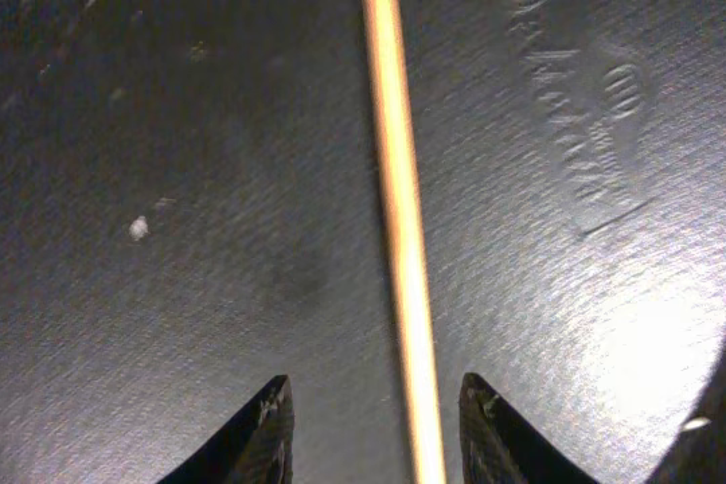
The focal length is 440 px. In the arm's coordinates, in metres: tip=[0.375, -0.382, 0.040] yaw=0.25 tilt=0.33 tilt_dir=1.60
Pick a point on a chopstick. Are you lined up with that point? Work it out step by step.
Chopstick: pixel (399, 229)
Spot straight below the gripper: (366, 333)
Error right in the picture ≈ 0.009 m
Error up in the picture ≈ 0.033 m
Picture right, in the arm's axes = (cos(yaw), sin(yaw)) = (cos(0.25), sin(0.25)) = (0.969, 0.247)
Picture up, in the arm's axes = (-sin(yaw), cos(yaw)) = (-0.247, 0.969)
Move = error right × picture right + error up × picture up = 0.009 × (0.969, 0.247) + 0.033 × (-0.247, 0.969) = (0.001, 0.034) m
New position = tip + move = (0.375, -0.382) + (0.001, 0.034) = (0.376, -0.348) m
Distance to move = √(0.001² + 0.034²) = 0.034 m
Lined up (within 0.02 m)? 0.034 ≥ 0.02, so no
